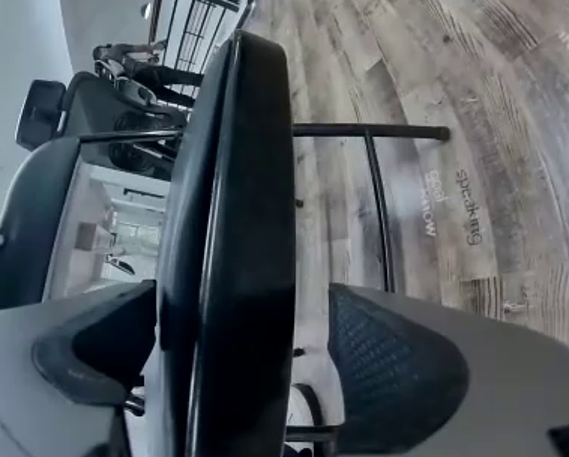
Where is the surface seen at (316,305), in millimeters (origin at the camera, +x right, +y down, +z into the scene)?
(88, 211, 641)

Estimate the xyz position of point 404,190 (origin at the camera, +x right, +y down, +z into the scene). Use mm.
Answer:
(246, -68, 448)

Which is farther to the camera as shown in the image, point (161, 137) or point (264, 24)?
point (264, 24)

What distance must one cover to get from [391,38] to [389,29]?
33 mm

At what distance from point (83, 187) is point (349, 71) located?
994 millimetres

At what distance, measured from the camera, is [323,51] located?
67.0 centimetres

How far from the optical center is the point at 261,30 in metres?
1.239

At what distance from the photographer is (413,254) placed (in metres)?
0.426

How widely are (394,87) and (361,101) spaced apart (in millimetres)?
103

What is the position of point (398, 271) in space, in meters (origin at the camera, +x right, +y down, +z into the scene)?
(0.222, 0.089, 0.448)

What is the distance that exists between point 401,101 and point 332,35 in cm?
44.7

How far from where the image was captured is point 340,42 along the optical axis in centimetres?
60.0

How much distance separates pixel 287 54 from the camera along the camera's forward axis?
899mm

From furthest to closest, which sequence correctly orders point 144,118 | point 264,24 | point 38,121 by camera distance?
1. point 264,24
2. point 144,118
3. point 38,121

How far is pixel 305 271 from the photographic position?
69.3 centimetres

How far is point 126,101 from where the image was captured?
83.3cm

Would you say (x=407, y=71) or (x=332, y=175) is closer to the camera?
(x=407, y=71)

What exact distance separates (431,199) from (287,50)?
38.40 inches

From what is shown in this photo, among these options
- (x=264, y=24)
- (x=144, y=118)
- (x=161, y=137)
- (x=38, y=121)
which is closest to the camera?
(x=161, y=137)

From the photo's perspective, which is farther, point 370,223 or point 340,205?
point 340,205

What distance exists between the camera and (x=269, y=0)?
1191 mm

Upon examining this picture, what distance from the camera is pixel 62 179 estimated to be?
1.046 feet

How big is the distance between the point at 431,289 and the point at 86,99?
4.389 feet
